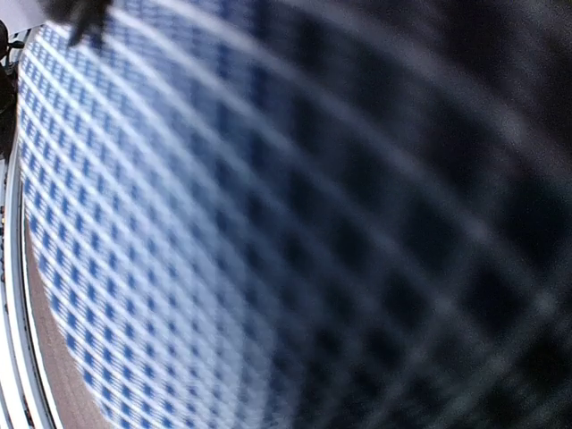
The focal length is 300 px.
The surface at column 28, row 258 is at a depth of 23 cm.
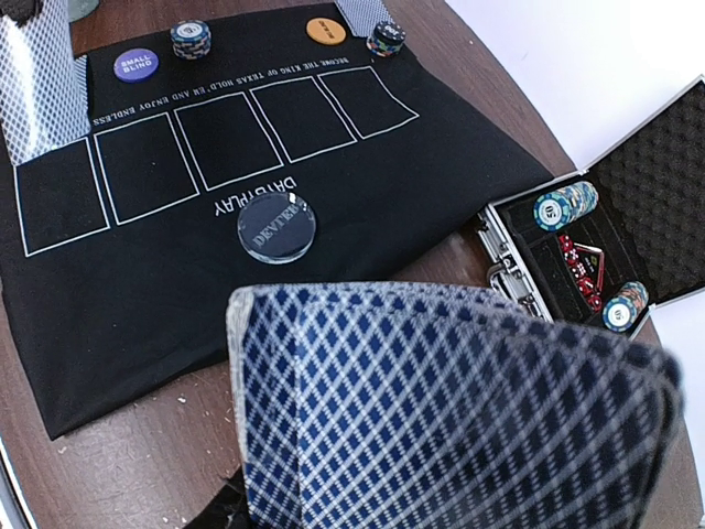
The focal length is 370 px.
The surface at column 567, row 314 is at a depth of 34 cm.
